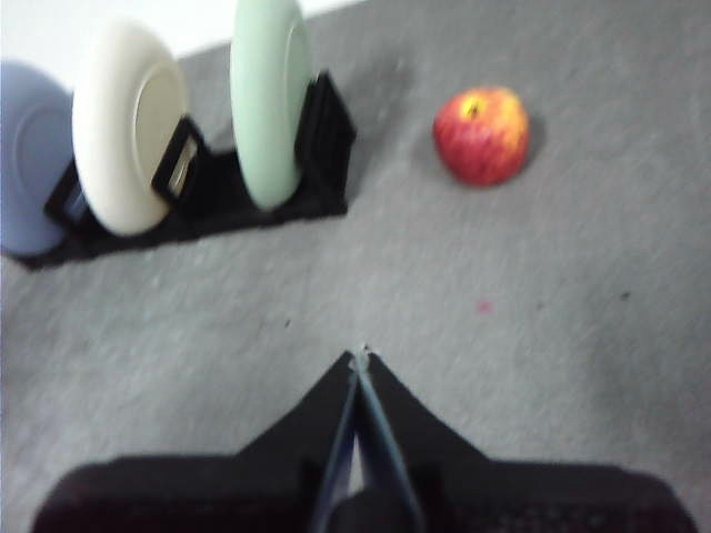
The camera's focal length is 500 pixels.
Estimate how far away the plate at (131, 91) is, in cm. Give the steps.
Actual span ≈ 17.6 cm
Edge pixels: (106, 228), (145, 29)
Span in pixels = √((145 - 106)² + (228 - 29)²) = 203 px
Distance = focal length × actual span / span in pixels = 500 × 17.6 / 203 = 43.3 cm
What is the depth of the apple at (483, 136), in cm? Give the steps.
Actual span ≈ 7.1 cm
Edge pixels: (439, 154), (528, 118)
Span in pixels = √((528 - 439)² + (154 - 118)²) = 96 px
Distance = focal length × actual span / span in pixels = 500 × 7.1 / 96 = 37.0 cm
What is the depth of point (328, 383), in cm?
10.7
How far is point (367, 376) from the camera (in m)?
0.11
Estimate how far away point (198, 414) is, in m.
0.39
